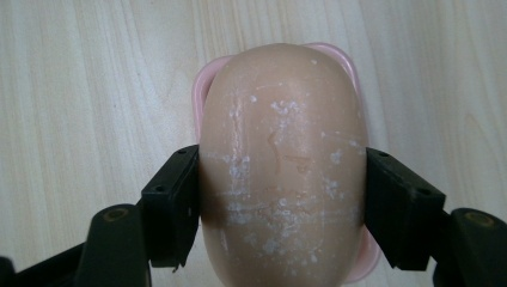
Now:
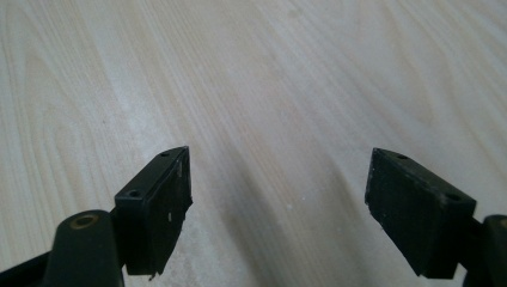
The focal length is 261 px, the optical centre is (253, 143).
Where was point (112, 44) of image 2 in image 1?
out of view
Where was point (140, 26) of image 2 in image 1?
out of view
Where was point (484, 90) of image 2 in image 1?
out of view
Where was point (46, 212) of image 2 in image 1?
out of view
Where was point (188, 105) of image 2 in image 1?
out of view
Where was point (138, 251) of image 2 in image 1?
on the gripper
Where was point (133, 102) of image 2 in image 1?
out of view
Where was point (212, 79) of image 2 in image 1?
out of view
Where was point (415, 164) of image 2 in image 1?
on the gripper
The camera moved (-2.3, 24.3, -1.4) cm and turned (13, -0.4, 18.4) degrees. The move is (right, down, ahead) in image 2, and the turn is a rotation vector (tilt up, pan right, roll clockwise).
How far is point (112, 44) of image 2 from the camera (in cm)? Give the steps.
Same point in image 1: out of view, so can't triangulate
Depth by eye: about 15.0 cm
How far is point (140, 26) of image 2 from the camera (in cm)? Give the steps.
Same point in image 1: out of view, so can't triangulate
Depth by eye: about 15.1 cm
